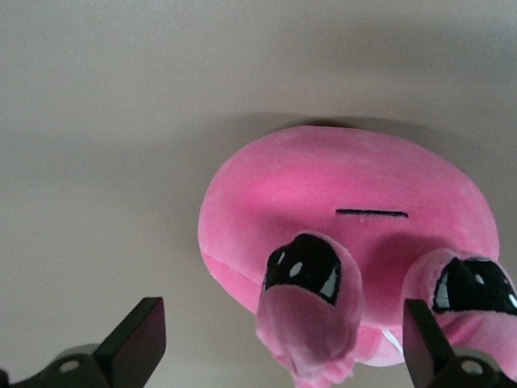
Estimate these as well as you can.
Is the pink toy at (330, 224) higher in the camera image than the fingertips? Yes.
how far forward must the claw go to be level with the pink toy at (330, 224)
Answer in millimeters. About 67 millimeters.
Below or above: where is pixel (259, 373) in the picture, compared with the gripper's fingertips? Below.
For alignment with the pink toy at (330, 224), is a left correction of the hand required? No.
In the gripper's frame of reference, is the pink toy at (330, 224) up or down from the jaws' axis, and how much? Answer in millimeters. 25 millimeters up.
